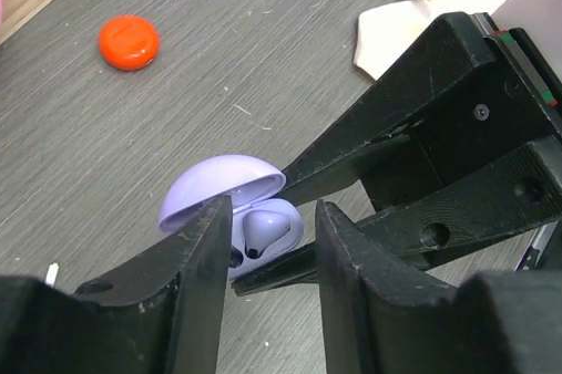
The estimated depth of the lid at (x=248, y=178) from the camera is 5.8 inches.
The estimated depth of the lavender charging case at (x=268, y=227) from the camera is 5.8 inches.
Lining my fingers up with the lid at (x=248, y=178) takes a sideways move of 0.3 inches left.
